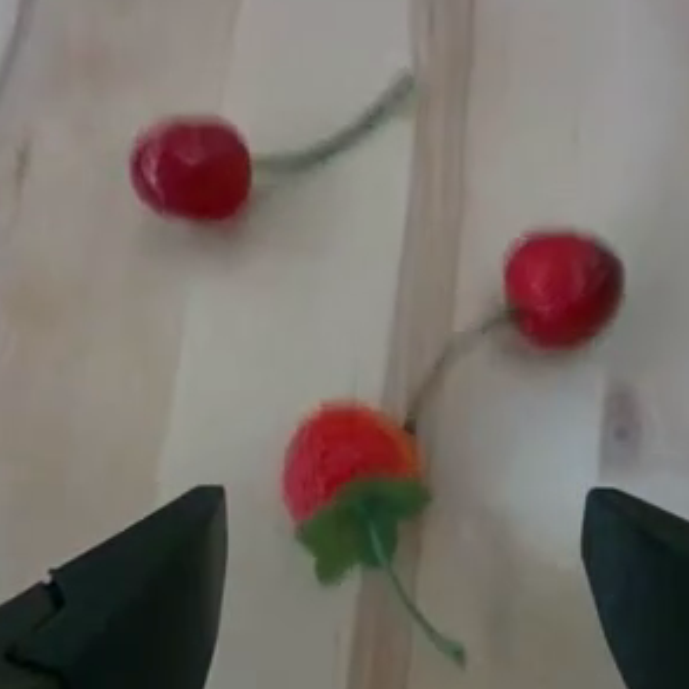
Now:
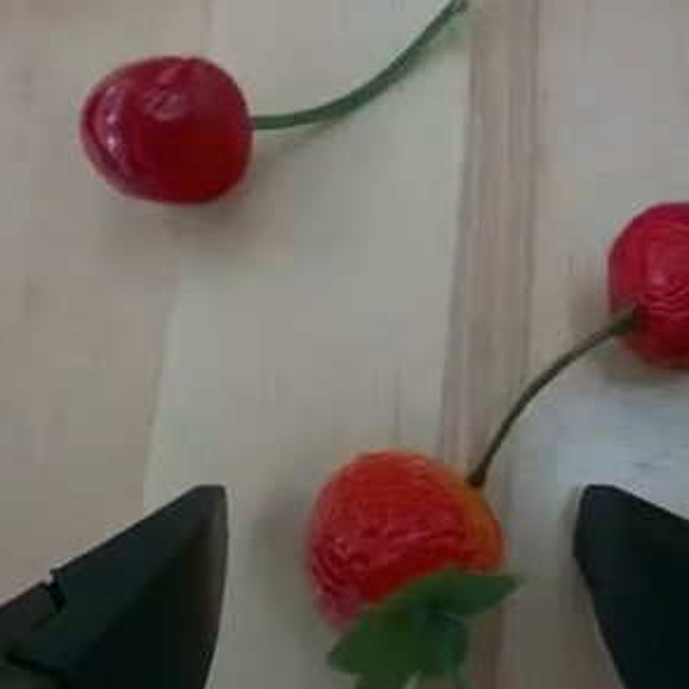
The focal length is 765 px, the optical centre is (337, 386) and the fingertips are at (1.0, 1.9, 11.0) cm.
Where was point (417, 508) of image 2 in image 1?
[361, 439]
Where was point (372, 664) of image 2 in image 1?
[327, 552]
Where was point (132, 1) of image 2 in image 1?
[166, 70]
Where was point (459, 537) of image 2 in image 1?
[391, 463]
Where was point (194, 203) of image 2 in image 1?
[208, 224]
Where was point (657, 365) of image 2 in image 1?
[537, 347]
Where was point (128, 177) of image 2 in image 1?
[162, 205]
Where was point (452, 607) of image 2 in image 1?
[383, 507]
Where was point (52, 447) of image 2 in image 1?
[92, 418]
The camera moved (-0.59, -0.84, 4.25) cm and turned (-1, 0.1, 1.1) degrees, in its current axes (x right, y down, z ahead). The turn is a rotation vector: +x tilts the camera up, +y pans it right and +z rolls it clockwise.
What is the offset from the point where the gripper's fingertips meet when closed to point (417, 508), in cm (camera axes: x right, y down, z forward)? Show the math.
In image 1: (361, 439)
Lens distortion: small
Corrected for the turn = (361, 439) rotated by (1, -0.1, -1.1) degrees = (361, 425)
Shift in y = 425 - 508 = -83 px
Pixels from centre = 425 - 386 = 39 px
Depth = (focal length * move down - pixels from centre * move ahead) / shift = (765 * (-0.84) - 39 * 4.25) / (-83) = (-642.6 - 165.75) / (-83) = -808.35 / (-83) = 9.7 cm
Right of the camera = (x - centre x) * depth / focal length = (417 - 337) * 9.7 / 765 = 1.0 cm
Down from the camera = (y - centre y) * depth / focal length = (508 - 386) * 9.7 / 765 = 1.5 cm
Offset = (right, down, depth) - fingertips = (1.0, 1.5, 9.7) - (1.0, 1.9, 11.0) = (0.0, -0.4, -1.3) cm
If I closed now, would that point be between the fingertips? yes
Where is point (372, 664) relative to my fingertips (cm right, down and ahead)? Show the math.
In image 1: (327, 552)
Lens distortion: small
Corrected for the turn = (327, 552) rotated by (1, -0.1, -1.1) degrees = (329, 538)
Shift in y = 538 - 664 = -126 px
Pixels from centre = 538 - 386 = 152 px
Depth = (focal length * move down - pixels from centre * move ahead) / shift = (765 * (-0.84) - 152 * 4.25) / (-126) = (-642.6 - 646) / (-126) = -1288.6 / (-126) = 10.2 cm
Right of the camera = (x - centre x) * depth / focal length = (372 - 337) * 10.2 / 765 = 0.5 cm
Down from the camera = (y - centre y) * depth / focal length = (664 - 386) * 10.2 / 765 = 3.7 cm
Offset = (right, down, depth) - fingertips = (0.5, 3.7, 10.2) - (1.0, 1.9, 11.0) = (-0.5, 1.8, -0.8) cm
If I closed now, would that point be between the fingertips? maybe
